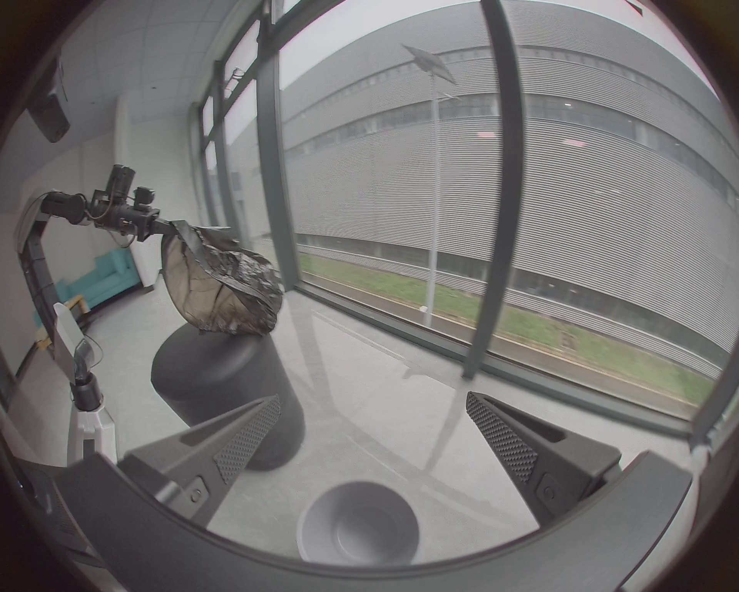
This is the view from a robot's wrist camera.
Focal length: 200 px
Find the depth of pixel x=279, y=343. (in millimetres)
Looks like 1041 mm.
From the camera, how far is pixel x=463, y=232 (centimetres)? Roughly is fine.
Estimated at 69 cm.
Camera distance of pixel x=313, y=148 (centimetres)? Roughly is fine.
93 cm, roughly.
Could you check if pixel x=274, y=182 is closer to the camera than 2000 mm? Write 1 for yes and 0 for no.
1
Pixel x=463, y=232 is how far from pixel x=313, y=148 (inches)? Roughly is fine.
36 in or so.
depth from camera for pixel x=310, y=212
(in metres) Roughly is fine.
Around 1.16 m.
